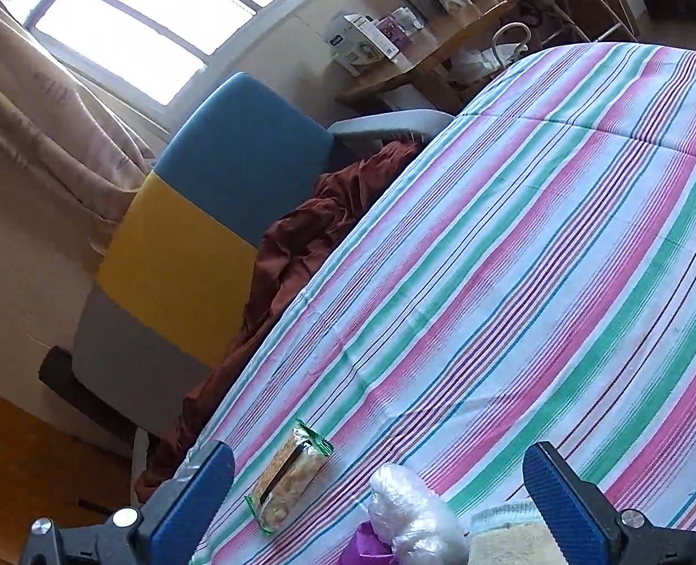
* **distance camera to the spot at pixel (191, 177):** 86.5 cm
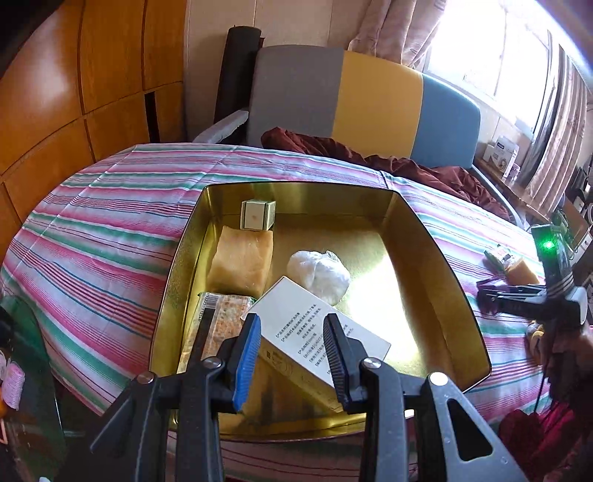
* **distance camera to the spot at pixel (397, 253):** 29.2 cm
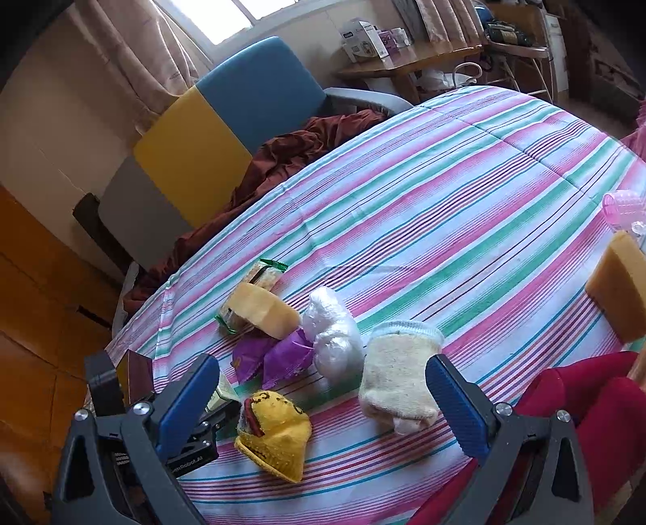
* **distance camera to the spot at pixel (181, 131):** 71.6 cm
